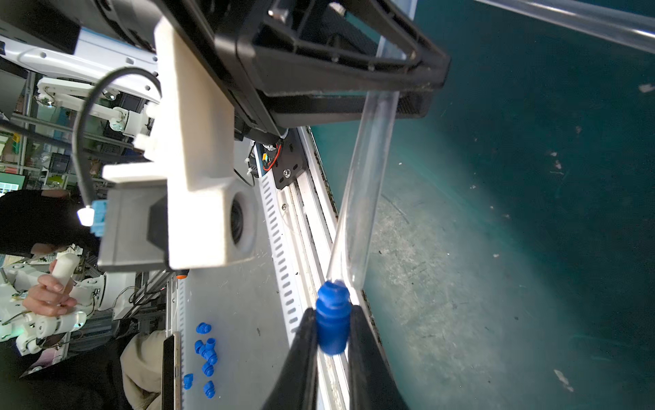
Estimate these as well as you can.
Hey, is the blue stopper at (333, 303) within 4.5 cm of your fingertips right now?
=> Yes.
